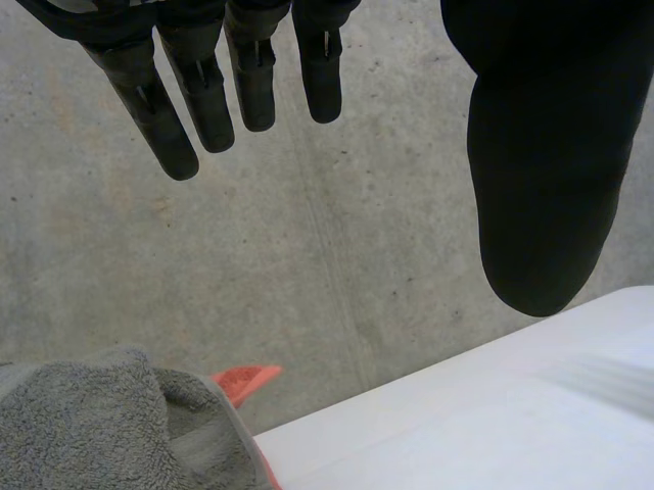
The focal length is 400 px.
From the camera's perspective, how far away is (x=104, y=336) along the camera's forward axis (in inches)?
24.22

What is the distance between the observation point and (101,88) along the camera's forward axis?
2.039 ft

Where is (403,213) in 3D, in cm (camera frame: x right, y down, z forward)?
(14.0, -6.5, 75.0)

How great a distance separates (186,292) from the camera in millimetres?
647

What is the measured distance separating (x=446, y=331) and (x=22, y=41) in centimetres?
84.5

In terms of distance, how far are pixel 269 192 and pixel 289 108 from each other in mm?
153

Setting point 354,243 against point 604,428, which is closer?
point 604,428

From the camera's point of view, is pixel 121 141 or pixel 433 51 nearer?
pixel 121 141

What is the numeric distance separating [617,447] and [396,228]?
451 millimetres

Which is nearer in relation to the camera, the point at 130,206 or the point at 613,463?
the point at 613,463

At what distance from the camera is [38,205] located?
0.596 metres

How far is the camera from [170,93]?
647 millimetres

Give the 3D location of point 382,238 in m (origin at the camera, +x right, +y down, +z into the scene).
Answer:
(0.100, -0.019, 0.738)

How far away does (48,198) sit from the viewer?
59.9cm

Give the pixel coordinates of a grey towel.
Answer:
(92, 424)

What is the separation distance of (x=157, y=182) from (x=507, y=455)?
2.002 feet

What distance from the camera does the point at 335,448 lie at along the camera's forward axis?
55.1 cm

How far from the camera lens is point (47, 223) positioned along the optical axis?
599 mm
